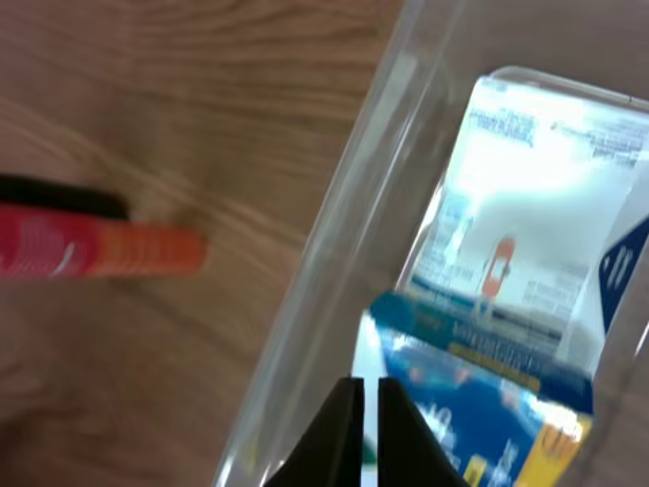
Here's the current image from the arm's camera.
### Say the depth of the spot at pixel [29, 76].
~33.5 cm

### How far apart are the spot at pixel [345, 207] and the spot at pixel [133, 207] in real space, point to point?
~14.4 cm

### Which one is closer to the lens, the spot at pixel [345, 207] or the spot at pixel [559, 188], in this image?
the spot at pixel [559, 188]

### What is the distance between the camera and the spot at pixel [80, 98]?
~31.5 cm

